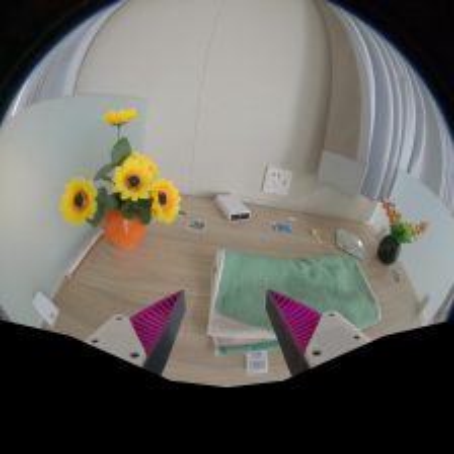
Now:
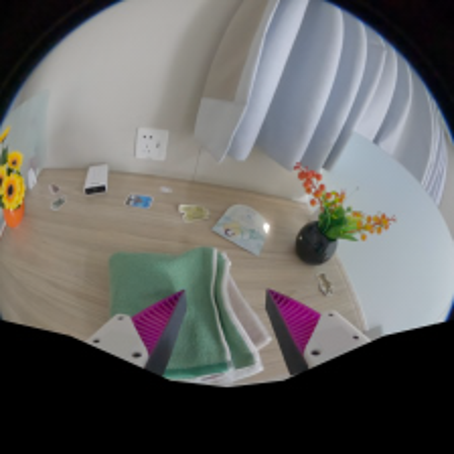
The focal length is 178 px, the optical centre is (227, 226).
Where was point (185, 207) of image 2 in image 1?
[315, 232]
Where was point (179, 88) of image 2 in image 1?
[301, 137]
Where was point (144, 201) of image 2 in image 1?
[285, 228]
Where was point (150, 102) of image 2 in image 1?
[280, 146]
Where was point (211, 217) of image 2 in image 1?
[332, 238]
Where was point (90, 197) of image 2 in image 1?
[234, 223]
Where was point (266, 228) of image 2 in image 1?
[360, 243]
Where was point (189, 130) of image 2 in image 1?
[307, 172]
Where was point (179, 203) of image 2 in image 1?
[311, 229]
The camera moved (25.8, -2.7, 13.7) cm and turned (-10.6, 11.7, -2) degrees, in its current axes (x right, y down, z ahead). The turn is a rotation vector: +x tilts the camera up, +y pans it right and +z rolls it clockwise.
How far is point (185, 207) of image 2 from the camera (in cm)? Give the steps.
Same point in image 1: (315, 232)
Lens distortion: too large to triangulate
Depth ≈ 40.3 cm
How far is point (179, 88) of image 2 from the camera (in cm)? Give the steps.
Same point in image 1: (301, 137)
Lens distortion: too large to triangulate
Depth ≈ 30.5 cm
